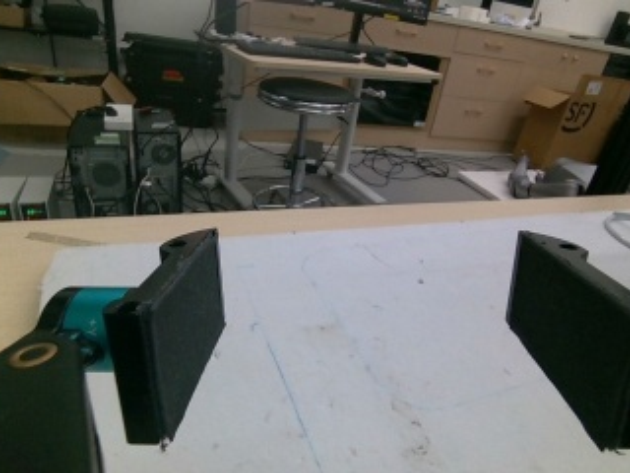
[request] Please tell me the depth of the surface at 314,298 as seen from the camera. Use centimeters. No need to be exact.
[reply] 32 centimeters
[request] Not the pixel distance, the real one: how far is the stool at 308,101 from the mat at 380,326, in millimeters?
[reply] 1177 millimeters
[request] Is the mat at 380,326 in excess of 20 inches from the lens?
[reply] No
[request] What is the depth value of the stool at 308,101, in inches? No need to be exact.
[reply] 54 inches
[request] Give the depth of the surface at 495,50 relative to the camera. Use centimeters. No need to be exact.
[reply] 273 centimeters
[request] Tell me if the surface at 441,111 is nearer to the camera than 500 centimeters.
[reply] Yes
